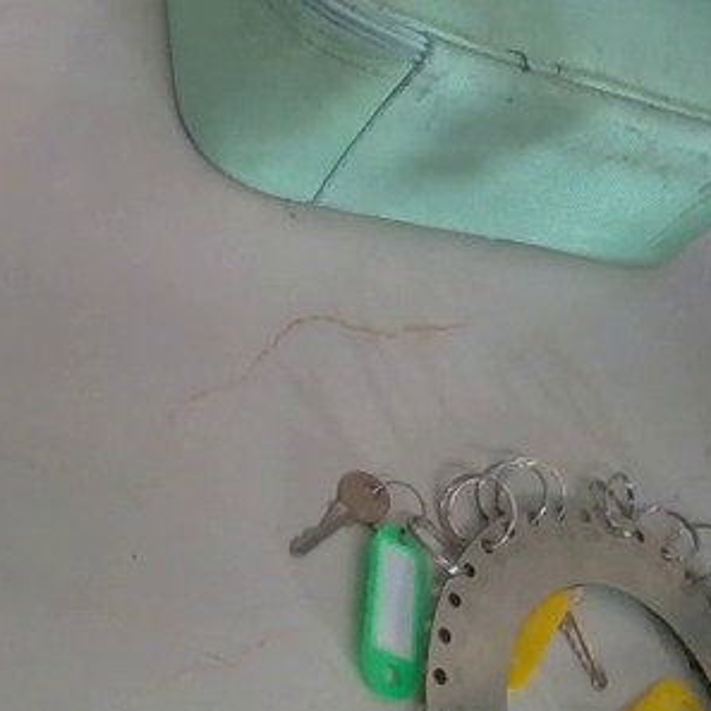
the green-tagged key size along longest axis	4.7 cm.
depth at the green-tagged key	26.7 cm.
